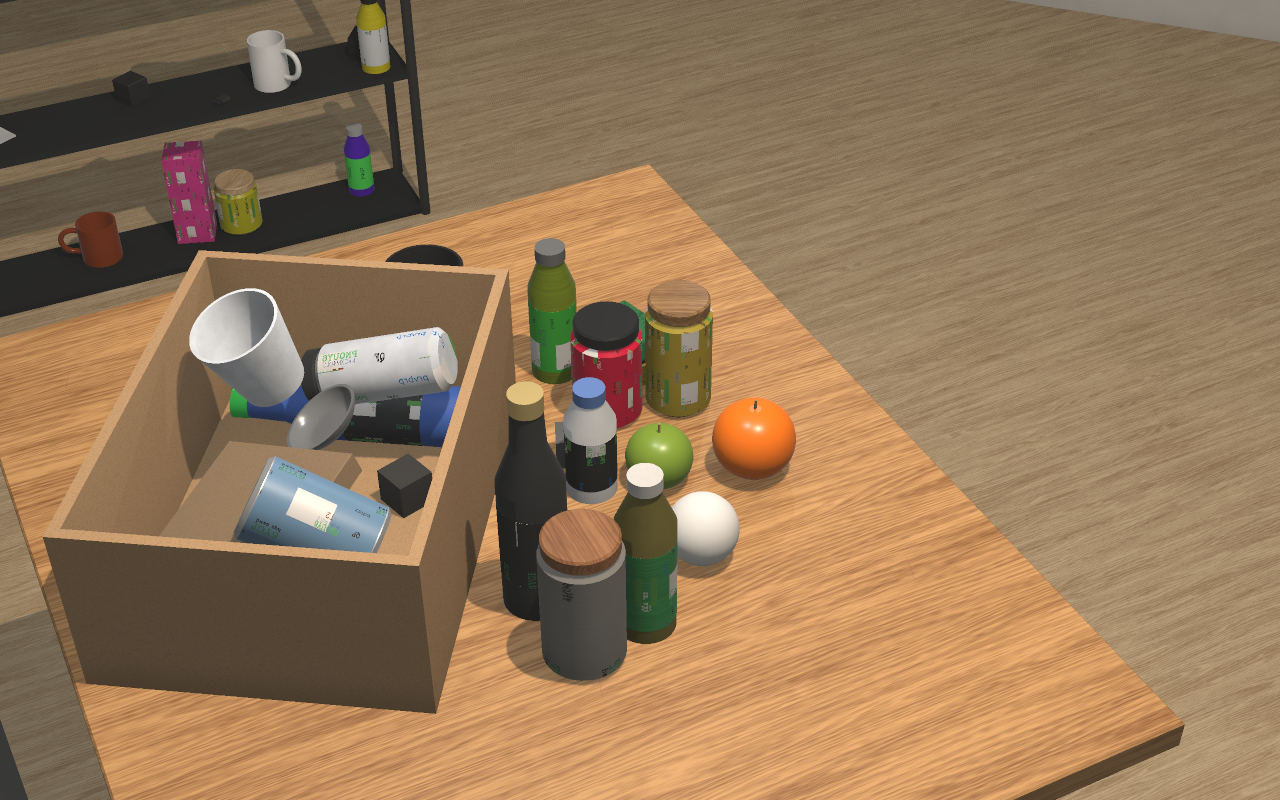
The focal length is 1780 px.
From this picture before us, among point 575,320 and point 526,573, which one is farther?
point 575,320

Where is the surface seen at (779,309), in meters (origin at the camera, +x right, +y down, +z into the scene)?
(0.150, -0.097, 1.912)

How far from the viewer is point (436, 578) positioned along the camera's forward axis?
143.9 cm

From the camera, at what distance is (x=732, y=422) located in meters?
1.66

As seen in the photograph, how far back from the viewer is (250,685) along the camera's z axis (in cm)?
148.0

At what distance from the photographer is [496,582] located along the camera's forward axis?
1.59 metres

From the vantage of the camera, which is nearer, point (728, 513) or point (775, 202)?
point (728, 513)

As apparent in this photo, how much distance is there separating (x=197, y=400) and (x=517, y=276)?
413 millimetres

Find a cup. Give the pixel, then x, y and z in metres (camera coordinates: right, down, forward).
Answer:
(239, 333), at (-0.371, -0.062, 1.650)

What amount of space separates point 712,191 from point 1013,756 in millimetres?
2146

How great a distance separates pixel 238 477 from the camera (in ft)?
5.01

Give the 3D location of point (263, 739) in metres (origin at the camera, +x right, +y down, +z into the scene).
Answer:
(-0.307, 0.277, 1.455)

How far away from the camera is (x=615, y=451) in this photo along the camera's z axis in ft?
5.43

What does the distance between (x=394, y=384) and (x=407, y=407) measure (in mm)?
62

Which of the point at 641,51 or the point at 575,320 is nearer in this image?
the point at 575,320

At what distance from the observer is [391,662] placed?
4.729 ft

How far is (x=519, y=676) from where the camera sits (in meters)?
1.51

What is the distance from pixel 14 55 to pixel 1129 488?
2.57m
